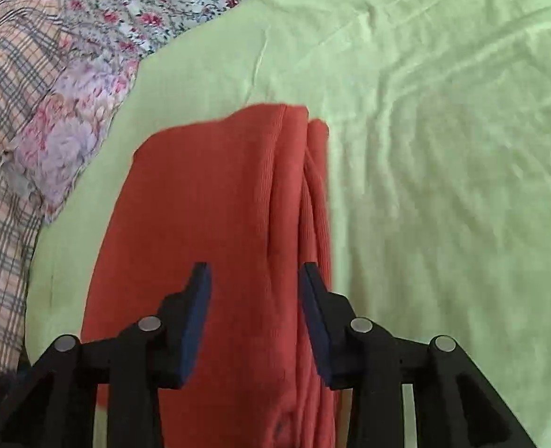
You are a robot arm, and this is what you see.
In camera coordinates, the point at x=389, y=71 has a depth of 22.7 centimetres.
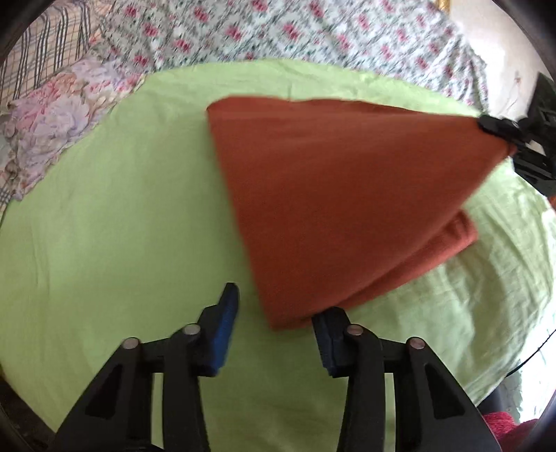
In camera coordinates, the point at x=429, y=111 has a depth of 37.9 centimetres.
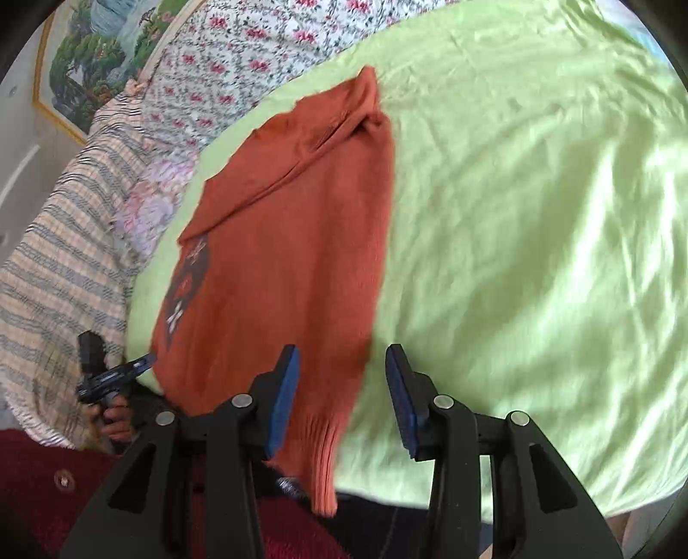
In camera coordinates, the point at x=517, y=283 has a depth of 9.7 centimetres.
